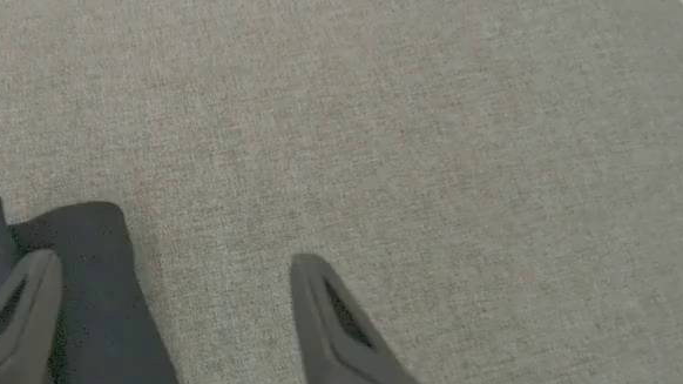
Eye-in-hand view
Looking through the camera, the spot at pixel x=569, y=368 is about 221 mm away.
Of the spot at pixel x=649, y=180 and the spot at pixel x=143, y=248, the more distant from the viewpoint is the spot at pixel x=649, y=180.
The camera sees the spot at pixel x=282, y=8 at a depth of 250 mm.
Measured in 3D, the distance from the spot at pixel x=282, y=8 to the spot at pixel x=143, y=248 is 121 mm.
